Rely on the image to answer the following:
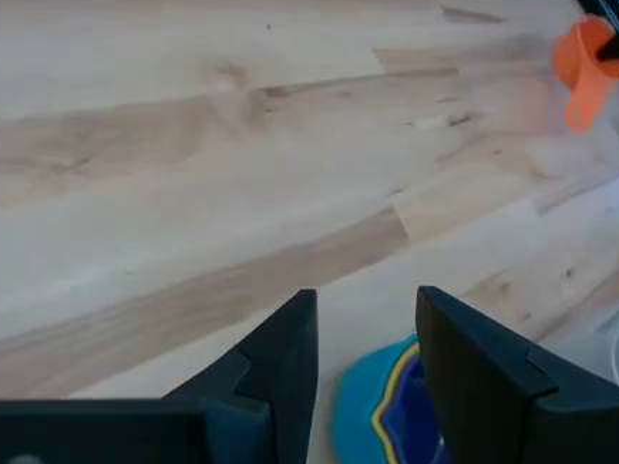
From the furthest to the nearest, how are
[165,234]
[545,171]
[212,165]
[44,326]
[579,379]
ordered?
[545,171]
[212,165]
[165,234]
[44,326]
[579,379]

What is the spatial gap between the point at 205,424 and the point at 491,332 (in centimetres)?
5.9

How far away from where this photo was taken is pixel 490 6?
0.48m

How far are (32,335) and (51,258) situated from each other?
34 millimetres

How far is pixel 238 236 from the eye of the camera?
0.26 metres

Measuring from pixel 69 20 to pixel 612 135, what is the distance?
1.758 feet

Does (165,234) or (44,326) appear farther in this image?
(165,234)

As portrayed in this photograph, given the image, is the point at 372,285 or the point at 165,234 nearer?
the point at 165,234

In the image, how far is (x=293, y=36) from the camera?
1.082 ft

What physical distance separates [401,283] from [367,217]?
0.159ft

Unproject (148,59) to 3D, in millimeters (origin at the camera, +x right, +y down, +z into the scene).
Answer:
(-94, -101, 270)

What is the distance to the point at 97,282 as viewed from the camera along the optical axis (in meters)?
0.21

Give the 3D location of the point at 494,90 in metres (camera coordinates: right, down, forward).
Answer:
(0.175, -0.134, 0.426)

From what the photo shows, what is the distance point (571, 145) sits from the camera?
455 millimetres

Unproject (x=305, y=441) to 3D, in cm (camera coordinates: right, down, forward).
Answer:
(-0.1, 3.8, 8.4)

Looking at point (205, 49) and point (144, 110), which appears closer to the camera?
point (144, 110)

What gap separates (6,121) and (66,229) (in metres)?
0.06

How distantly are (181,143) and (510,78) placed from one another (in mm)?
343

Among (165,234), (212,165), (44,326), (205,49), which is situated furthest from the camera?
(205,49)

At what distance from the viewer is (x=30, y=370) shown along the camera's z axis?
0.19 metres

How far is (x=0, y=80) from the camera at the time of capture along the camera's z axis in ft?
0.75

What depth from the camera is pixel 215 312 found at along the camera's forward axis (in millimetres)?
234

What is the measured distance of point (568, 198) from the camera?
418mm
